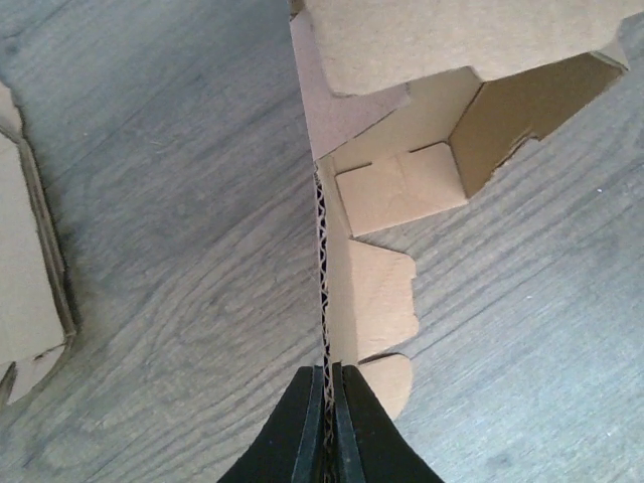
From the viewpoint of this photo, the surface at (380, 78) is 8 cm away.
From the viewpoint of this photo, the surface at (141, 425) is 31 cm away.
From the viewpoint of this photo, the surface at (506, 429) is 27 cm away.
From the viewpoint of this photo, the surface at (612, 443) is 26 cm away.
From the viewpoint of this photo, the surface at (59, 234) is 34 cm away.
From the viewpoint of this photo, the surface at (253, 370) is 30 cm away.
